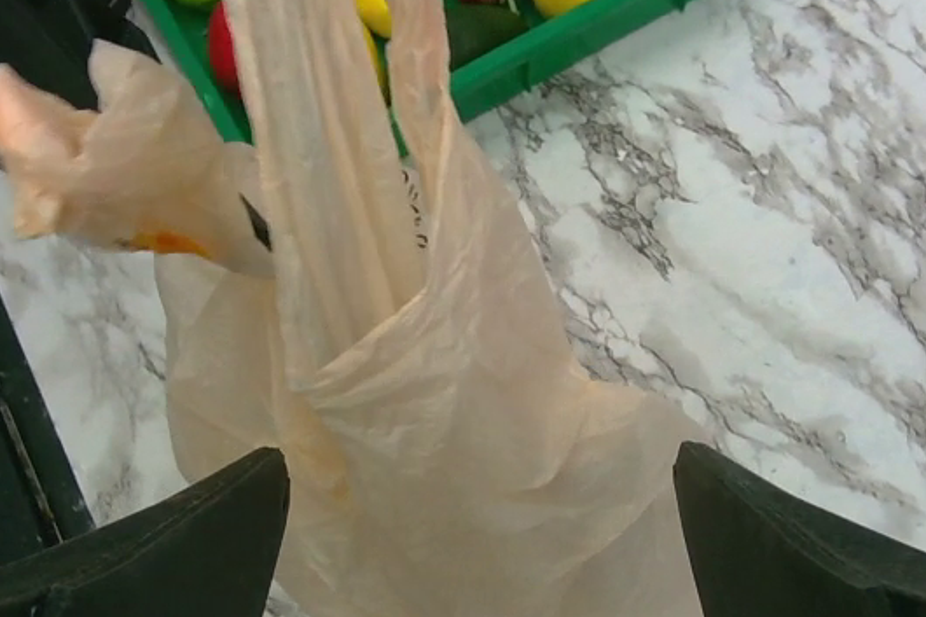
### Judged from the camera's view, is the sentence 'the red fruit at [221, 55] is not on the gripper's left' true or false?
false

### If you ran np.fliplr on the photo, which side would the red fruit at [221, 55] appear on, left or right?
right

